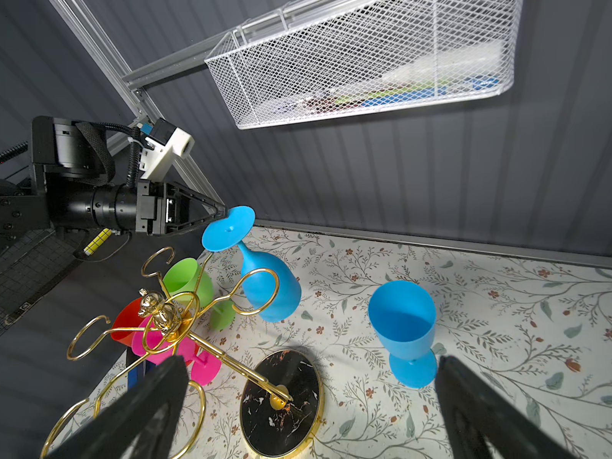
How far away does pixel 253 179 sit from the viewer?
76.4 cm

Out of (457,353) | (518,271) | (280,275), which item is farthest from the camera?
(518,271)

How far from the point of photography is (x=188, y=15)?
486 mm

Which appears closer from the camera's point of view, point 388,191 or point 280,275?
point 280,275

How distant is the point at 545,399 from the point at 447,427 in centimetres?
40.7

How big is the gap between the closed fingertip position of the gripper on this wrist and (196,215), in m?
0.30

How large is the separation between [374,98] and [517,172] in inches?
11.57

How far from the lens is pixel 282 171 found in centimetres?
68.3

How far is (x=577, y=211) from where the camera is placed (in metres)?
0.42

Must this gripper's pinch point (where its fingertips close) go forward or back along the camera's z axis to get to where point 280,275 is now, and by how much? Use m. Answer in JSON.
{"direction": "forward", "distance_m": 0.292}

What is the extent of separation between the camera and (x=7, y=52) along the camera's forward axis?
52.0cm

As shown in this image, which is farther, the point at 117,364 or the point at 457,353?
the point at 117,364

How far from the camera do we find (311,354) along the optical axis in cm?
51.0

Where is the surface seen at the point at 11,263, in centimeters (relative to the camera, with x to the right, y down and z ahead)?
(-48.2, 5.1, 43.1)

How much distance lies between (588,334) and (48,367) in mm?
1064

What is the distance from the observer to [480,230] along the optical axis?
0.53 metres

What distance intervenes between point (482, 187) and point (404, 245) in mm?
195

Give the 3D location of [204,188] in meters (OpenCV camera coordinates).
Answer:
(-0.347, -0.134, 0.889)

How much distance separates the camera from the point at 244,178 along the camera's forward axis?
2.556 feet

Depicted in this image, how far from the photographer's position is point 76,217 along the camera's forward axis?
0.32 m

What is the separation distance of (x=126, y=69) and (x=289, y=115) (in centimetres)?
55.8

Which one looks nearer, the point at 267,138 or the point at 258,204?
the point at 267,138

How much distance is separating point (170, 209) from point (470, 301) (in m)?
0.51

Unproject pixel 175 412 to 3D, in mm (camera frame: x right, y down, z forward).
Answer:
(-42, 55, 85)

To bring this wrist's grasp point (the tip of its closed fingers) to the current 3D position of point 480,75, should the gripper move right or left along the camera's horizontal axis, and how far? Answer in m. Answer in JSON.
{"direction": "right", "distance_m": 0.173}

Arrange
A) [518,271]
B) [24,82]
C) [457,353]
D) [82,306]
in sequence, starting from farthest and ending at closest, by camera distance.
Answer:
[82,306] > [24,82] > [518,271] > [457,353]

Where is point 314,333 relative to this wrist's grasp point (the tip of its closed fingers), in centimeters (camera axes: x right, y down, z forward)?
(1.7, 15.2, 44.0)
